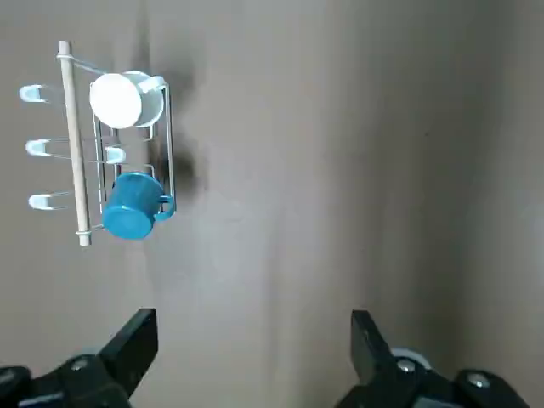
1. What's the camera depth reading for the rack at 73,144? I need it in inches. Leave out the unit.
15.5
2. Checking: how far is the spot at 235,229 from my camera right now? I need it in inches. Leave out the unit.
23.4
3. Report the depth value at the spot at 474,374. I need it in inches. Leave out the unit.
3.6
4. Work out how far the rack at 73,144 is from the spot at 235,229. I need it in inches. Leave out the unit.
11.4
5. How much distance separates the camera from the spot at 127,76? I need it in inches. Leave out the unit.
16.1
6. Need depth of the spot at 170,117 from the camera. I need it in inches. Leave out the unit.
22.1
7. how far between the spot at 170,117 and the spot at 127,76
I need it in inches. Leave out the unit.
6.0
